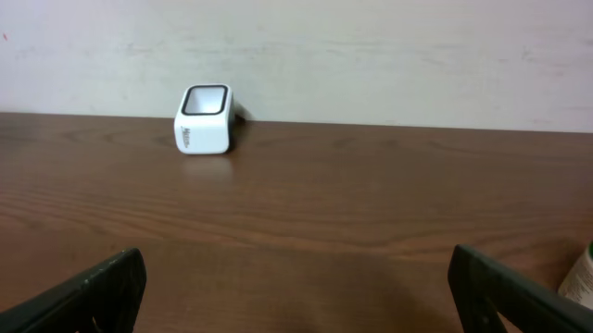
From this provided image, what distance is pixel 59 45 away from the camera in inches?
23.80

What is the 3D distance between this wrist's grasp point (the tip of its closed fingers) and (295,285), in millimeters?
207

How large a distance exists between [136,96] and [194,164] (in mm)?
276

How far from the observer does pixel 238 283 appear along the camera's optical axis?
0.29m

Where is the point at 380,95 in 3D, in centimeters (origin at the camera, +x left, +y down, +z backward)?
(-16.5, -13.3, -57.3)

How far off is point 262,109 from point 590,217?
0.53 m

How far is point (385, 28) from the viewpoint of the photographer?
1.676ft

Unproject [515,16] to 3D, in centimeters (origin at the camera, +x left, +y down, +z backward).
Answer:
(-35.5, -23.9, -47.6)

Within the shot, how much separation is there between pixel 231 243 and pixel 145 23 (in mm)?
470

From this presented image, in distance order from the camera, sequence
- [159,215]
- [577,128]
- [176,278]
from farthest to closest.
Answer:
[577,128]
[159,215]
[176,278]

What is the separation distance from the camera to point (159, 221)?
14.41 inches

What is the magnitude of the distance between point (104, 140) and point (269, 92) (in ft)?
1.07

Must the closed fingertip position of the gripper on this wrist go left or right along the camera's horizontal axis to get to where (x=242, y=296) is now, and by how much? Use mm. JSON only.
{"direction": "left", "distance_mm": 47}

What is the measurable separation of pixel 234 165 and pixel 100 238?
0.674ft

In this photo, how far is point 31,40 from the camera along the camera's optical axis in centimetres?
60.7

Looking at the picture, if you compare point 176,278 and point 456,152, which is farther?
point 456,152

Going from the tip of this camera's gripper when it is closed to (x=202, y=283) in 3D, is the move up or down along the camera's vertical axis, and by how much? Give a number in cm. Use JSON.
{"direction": "down", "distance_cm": 8.0}

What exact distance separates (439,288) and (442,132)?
37.0cm

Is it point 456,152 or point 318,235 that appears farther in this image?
point 456,152

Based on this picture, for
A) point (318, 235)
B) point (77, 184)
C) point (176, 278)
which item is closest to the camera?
point (176, 278)

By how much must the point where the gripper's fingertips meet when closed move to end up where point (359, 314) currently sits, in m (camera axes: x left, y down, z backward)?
(-0.058, 0.095, -0.165)

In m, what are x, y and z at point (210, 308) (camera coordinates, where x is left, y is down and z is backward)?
(0.074, 0.128, -0.267)

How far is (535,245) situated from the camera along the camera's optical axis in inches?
12.78

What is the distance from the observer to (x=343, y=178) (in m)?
0.44

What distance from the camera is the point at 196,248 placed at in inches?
12.93

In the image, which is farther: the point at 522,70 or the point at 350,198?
the point at 522,70

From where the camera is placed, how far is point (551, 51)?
49.4 cm
